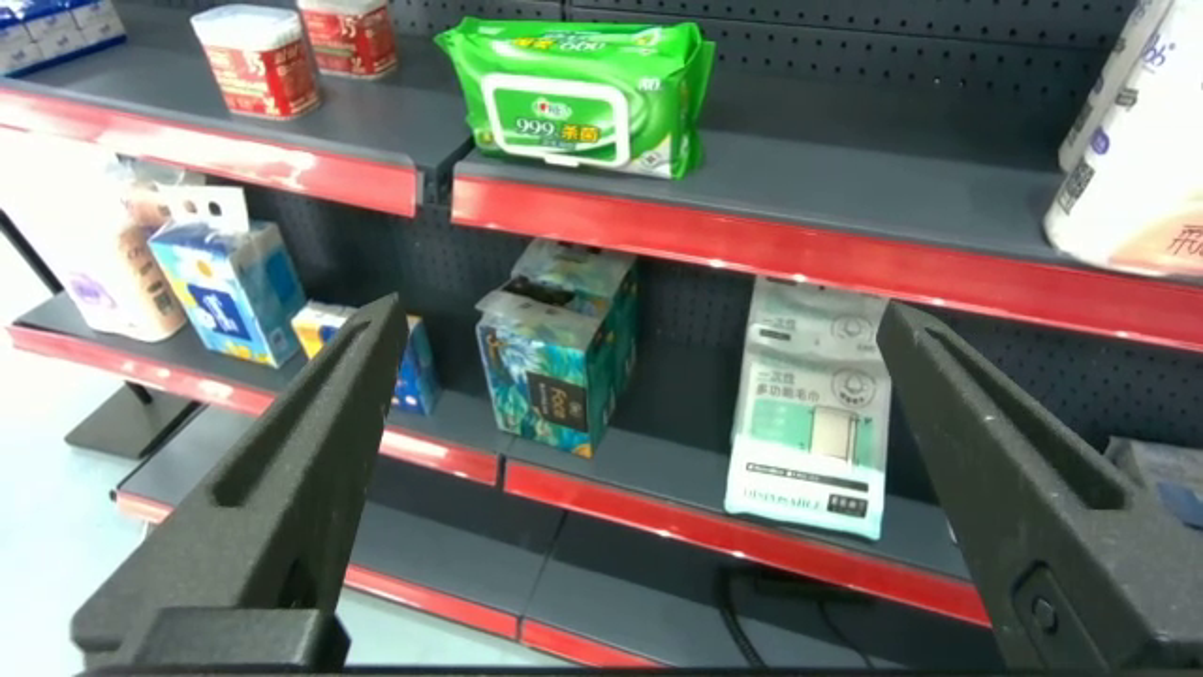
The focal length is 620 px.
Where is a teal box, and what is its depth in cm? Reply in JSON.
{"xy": [555, 348], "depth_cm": 65.3}
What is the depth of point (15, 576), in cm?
113.5
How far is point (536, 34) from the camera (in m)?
0.469
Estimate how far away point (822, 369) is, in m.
0.740
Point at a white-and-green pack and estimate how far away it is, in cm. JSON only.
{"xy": [812, 407], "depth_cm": 72.1}
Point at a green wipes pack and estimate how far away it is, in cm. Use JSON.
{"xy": [574, 94], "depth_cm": 44.4}
